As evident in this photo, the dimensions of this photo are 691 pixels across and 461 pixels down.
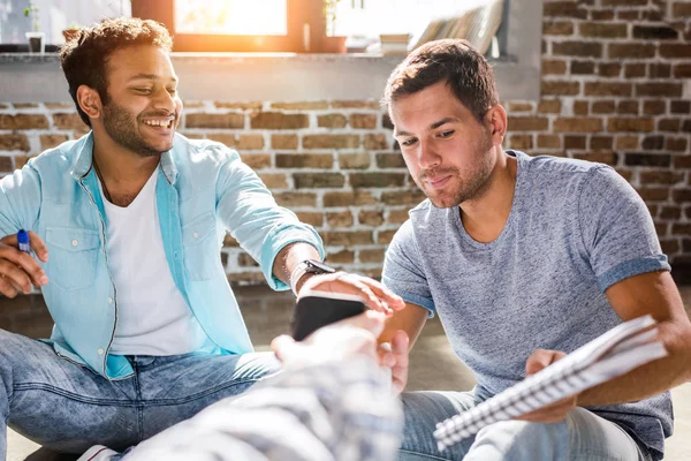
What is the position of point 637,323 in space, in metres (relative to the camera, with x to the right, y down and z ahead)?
(0.36, 0.12, 0.96)

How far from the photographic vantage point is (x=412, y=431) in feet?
5.13

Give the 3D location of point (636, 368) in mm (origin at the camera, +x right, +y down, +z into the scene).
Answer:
(473, 224, 1246)

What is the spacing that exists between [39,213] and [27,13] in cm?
250

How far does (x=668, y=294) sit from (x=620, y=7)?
3306 millimetres

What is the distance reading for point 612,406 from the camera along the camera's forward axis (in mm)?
1407

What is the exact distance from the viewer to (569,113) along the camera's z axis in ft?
13.9

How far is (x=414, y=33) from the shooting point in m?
4.34

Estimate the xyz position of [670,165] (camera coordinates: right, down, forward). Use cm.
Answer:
(185, -37, 435)

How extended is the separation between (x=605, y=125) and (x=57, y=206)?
10.5 feet

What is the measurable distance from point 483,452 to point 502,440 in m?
0.04

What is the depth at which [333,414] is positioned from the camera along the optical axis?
65cm

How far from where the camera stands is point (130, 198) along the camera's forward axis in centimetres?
208

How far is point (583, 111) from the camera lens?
4.25m

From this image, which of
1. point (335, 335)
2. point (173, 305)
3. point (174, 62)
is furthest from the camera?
point (174, 62)

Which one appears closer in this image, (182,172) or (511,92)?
(182,172)

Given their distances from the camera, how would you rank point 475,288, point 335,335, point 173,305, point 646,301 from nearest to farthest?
point 335,335, point 646,301, point 475,288, point 173,305

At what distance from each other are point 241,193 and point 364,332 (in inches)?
40.0

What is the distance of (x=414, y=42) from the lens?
427 cm

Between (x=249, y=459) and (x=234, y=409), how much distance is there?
8 centimetres

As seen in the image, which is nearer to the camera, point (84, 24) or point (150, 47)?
point (150, 47)

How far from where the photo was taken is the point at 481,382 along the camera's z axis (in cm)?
166

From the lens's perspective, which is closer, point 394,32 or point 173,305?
point 173,305
